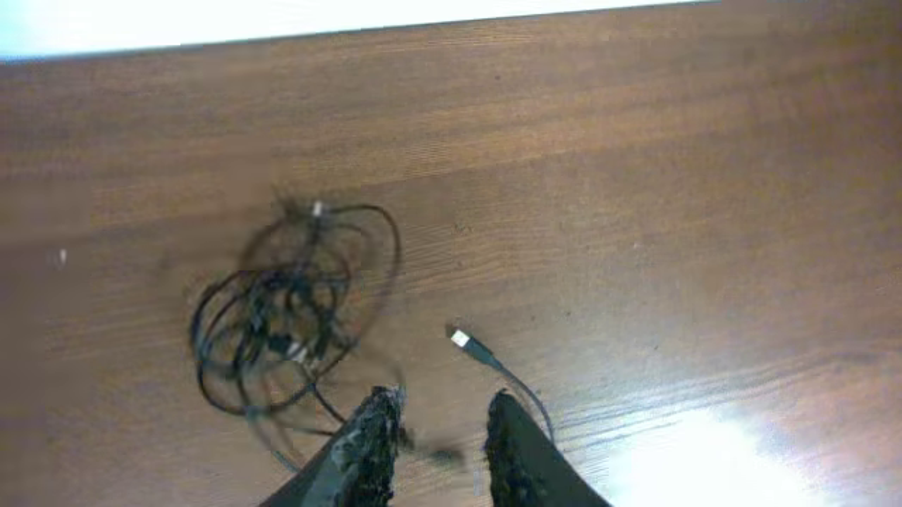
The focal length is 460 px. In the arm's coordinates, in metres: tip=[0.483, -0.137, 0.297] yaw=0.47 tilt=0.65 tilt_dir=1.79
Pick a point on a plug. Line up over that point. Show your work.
Plug: at (461, 338)
Spot straight below the gripper: (385, 354)
Gap right in the image ~ 0.067 m
Gap up in the image ~ 0.014 m
Image right, in the arm's axes = (cos(yaw), sin(yaw)) = (cos(0.47), sin(0.47)) = (0.892, 0.453)
Image up, in the arm's axes = (-sin(yaw), cos(yaw)) = (-0.453, 0.892)
Move = gap right * image right + gap up * image up = 0.067 * (0.892, 0.453) + 0.014 * (-0.453, 0.892) = (0.053, 0.043) m
Goal = tip + move = (0.483, -0.137) + (0.053, 0.043) = (0.536, -0.094) m
Length of the move = sqrt(0.053**2 + 0.043**2) = 0.068 m
Lined up to begin with (within 0.02 m)? 0.068 >= 0.02, so no
